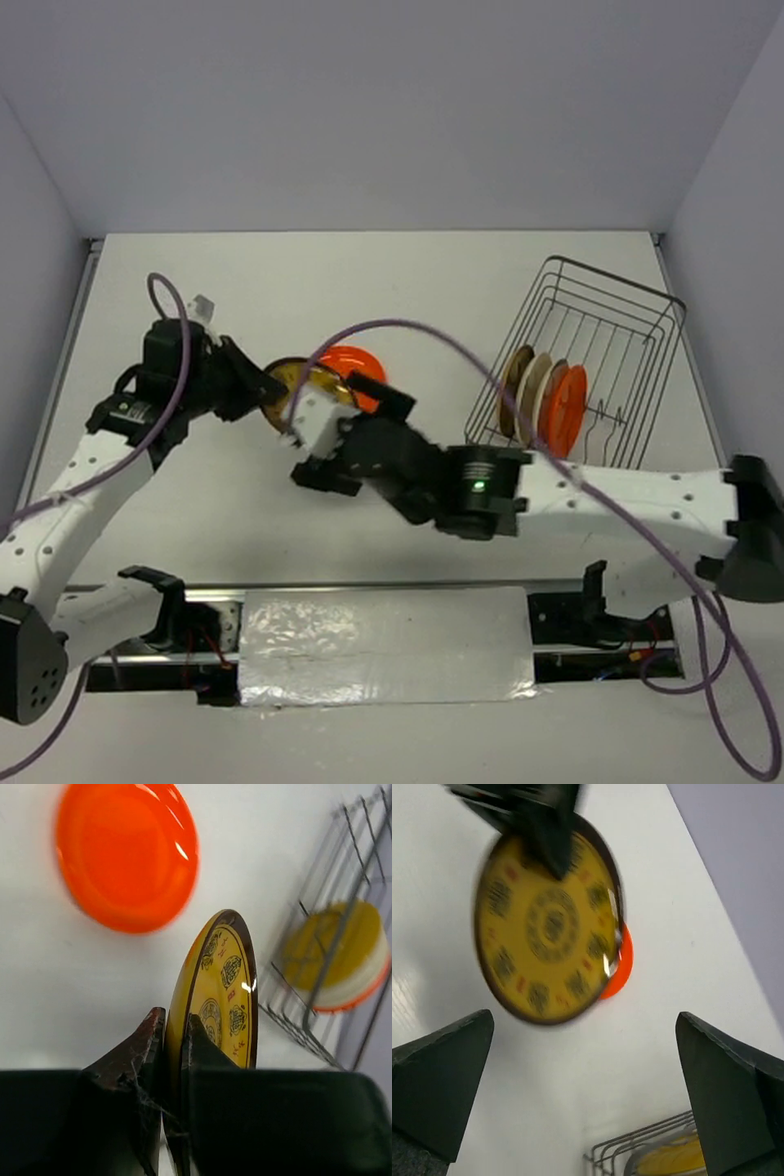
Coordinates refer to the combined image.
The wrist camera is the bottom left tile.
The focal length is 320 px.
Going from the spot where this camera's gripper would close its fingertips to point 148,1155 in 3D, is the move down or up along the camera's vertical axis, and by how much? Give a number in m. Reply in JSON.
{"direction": "down", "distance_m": 0.023}

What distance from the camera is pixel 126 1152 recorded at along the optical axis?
62 millimetres

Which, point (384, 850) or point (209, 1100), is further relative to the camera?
point (384, 850)

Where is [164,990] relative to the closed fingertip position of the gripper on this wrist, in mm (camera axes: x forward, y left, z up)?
(215, 26, 6)

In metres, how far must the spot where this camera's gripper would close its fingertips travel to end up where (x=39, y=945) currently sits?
0.170

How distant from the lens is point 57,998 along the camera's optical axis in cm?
27.9

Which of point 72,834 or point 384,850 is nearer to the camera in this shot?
point 72,834

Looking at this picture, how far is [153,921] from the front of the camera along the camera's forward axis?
32.4cm

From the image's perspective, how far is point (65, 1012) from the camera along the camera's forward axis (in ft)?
0.941

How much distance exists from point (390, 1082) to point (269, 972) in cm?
46.6

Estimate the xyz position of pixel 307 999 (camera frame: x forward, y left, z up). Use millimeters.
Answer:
(448, -154, -27)

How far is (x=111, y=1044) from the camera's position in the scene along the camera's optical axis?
32.7cm

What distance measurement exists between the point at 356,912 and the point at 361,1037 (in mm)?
437

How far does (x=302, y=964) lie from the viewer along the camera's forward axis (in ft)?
1.554

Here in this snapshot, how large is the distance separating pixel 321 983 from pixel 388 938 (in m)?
0.423

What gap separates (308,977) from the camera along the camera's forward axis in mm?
453

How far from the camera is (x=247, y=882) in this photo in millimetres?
431

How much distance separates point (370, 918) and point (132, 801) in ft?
1.094

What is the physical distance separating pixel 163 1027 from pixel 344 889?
25.22 inches

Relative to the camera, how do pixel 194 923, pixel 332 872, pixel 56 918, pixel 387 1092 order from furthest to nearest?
pixel 387 1092 > pixel 332 872 > pixel 194 923 > pixel 56 918

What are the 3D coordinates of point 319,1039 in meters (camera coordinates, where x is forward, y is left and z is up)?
(0.704, -0.270, -0.131)

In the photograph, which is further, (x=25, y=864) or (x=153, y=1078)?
(x=25, y=864)

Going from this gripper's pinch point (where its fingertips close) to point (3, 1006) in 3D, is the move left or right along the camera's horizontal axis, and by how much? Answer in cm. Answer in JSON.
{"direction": "left", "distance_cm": 14.4}

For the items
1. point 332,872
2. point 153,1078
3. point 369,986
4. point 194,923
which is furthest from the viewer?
point 332,872

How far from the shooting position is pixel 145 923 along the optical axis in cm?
31.8

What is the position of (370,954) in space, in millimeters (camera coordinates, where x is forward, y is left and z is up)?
(412, -222, 33)
